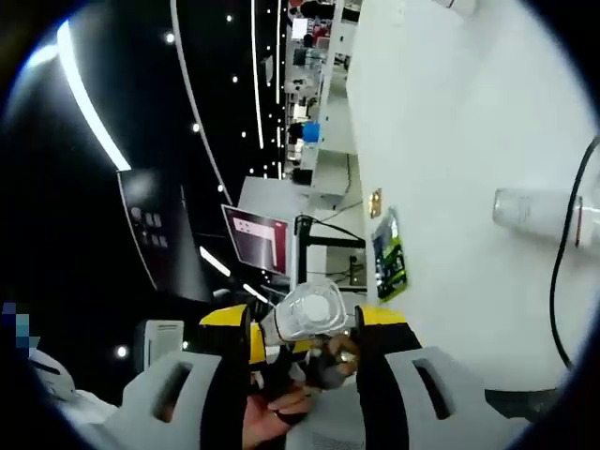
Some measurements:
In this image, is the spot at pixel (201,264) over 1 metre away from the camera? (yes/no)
No.
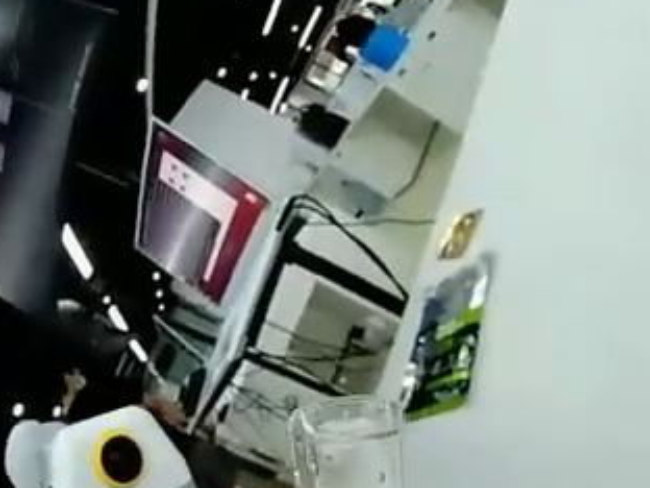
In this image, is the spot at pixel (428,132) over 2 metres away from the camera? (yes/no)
Yes.
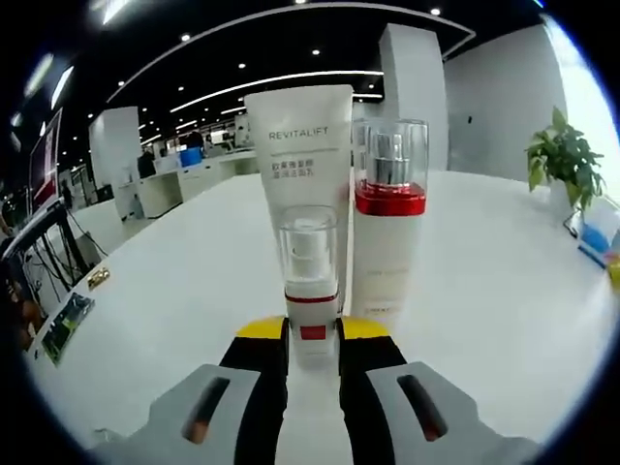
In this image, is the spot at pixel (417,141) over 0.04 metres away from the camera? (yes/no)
Yes.
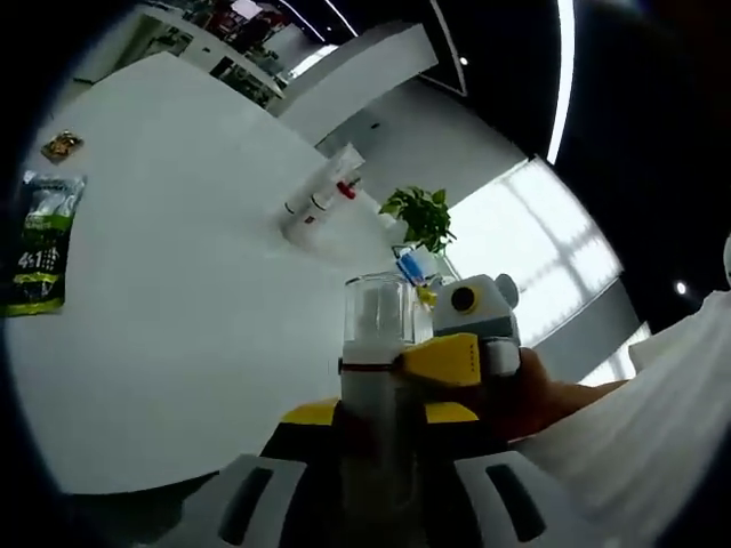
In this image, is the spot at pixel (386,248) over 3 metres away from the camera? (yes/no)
No.
